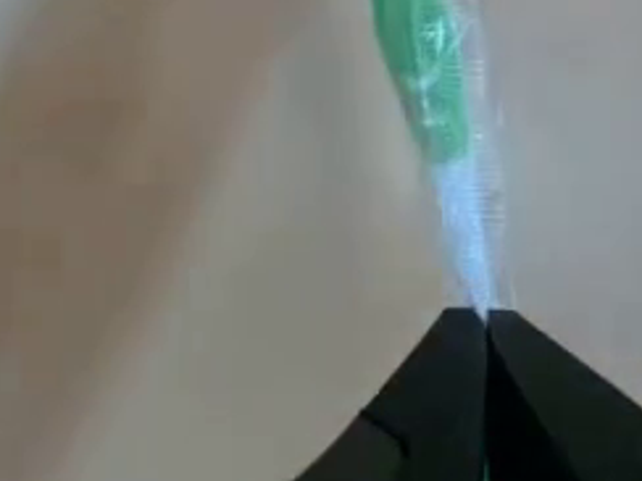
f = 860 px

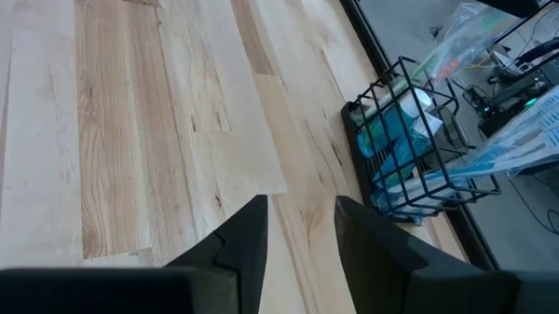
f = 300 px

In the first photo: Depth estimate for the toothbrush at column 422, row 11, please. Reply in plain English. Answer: Approximately 15.3cm.
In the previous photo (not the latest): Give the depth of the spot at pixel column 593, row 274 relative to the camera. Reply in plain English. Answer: Estimated at 16.4cm.
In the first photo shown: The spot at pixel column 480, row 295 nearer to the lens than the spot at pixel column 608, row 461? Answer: No
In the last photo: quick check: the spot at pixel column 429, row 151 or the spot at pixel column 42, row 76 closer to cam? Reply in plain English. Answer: The spot at pixel column 42, row 76, I think.
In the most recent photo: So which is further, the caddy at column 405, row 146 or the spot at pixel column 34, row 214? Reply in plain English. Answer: The caddy at column 405, row 146 is further.
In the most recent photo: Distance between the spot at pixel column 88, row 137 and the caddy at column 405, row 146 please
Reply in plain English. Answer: 29.2cm
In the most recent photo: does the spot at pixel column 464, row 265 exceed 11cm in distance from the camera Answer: No
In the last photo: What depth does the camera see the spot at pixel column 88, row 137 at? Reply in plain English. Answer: About 23.6cm from the camera.
